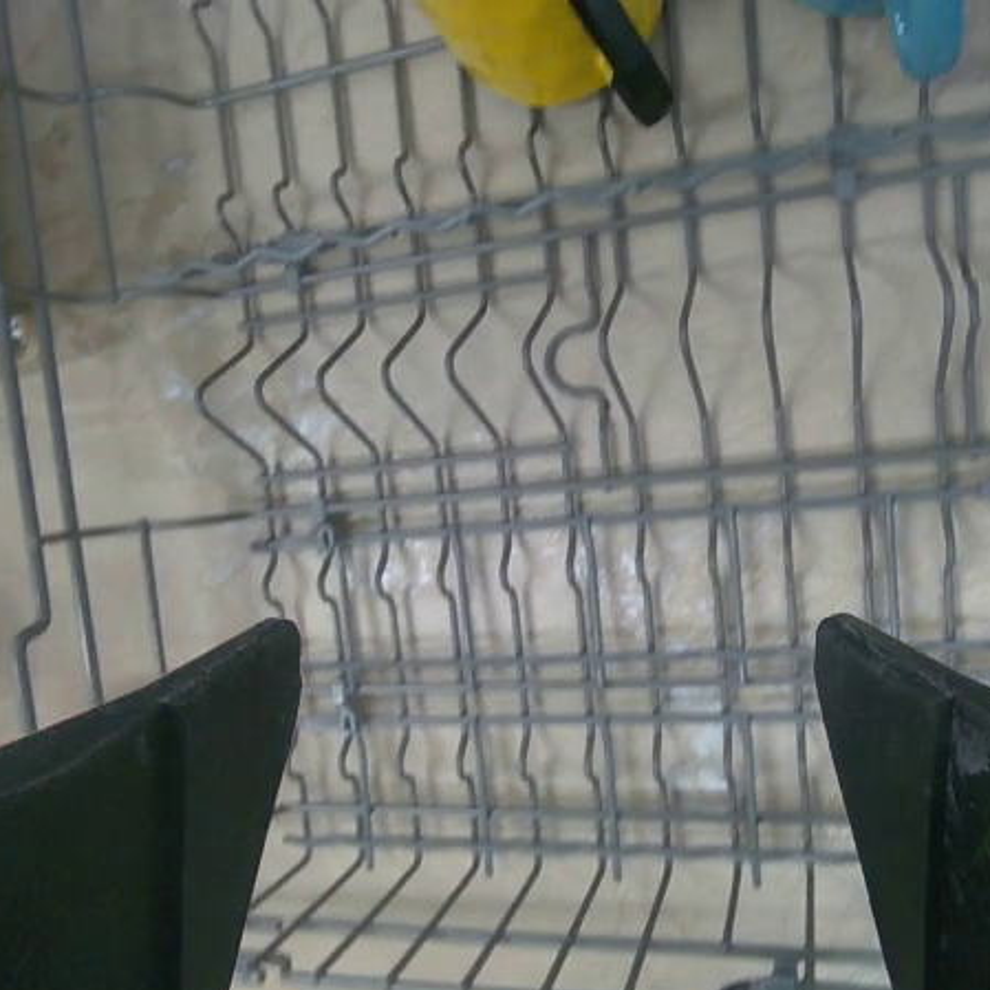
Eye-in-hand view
(1) How far ahead of the fingertips, along the gripper's axis, is the dish rack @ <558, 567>? Report lengths in mm. No need to be exact.
Solution: Estimated 142 mm.
(2) Is the blue cup @ <931, 49> right of the gripper or left of it?
Solution: Easy: right.
(3) How far are the pincers' tips from the yellow cup @ <550, 54>? Report lengths in mm. No need to be exact.
Solution: It's 238 mm.
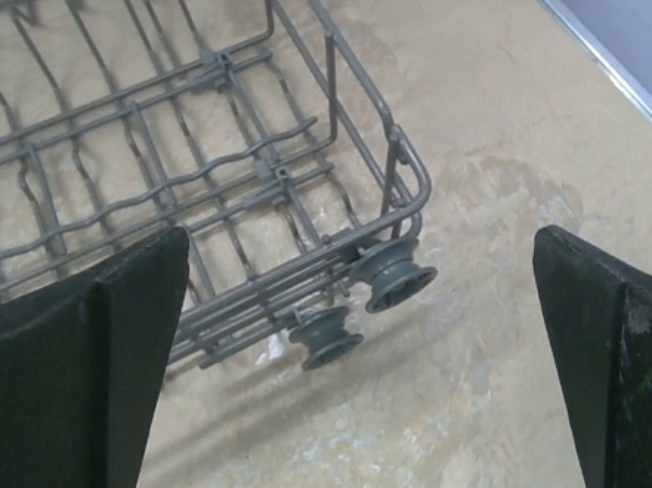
(4) How far ahead of the fingertips, along the gripper's axis, is the dish rack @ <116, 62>? Report lengths in mm. No need to be exact.
Solution: Estimated 193 mm.
(5) Is the dish rack right of the gripper or left of it?
Solution: Easy: left.
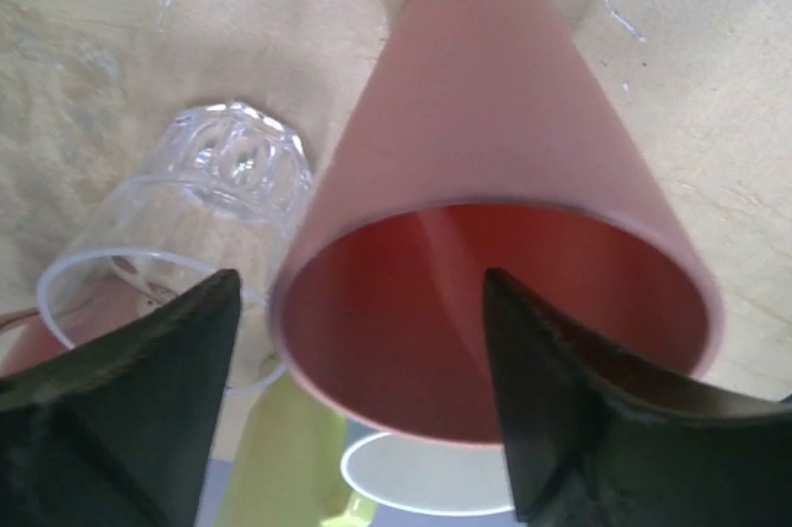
(6) Is the plain salmon-pink tumbler right of the gripper or left of it?
Solution: Easy: right.
